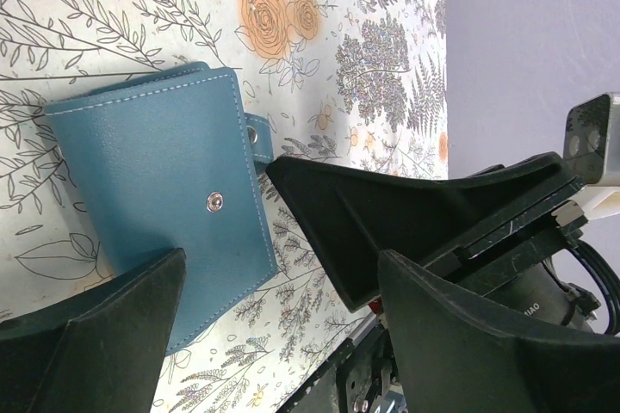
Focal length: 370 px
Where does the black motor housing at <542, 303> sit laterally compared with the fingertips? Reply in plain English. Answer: Compared with the fingertips, the black motor housing at <542, 303> sits off to the side by 111 mm right.
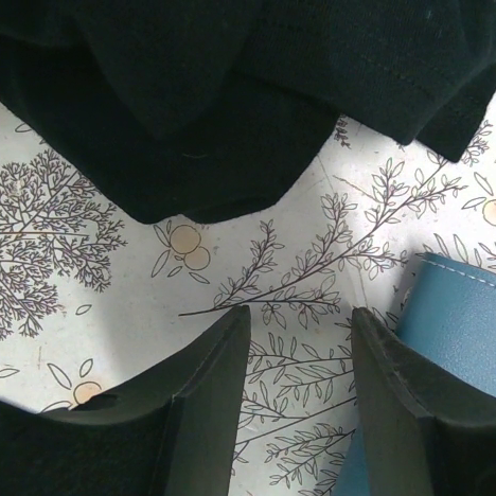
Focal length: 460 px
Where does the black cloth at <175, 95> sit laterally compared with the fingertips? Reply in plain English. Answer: Compared with the fingertips, the black cloth at <175, 95> sits off to the side by 21 mm left.
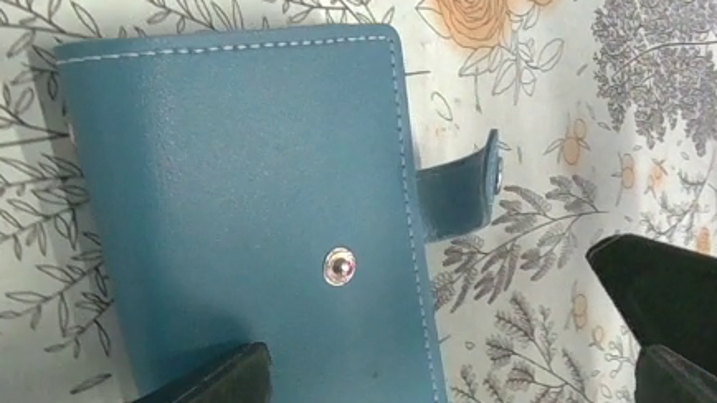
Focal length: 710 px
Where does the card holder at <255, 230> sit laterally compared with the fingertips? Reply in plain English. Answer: Compared with the fingertips, the card holder at <255, 230> sits off to the side by 40 mm left.
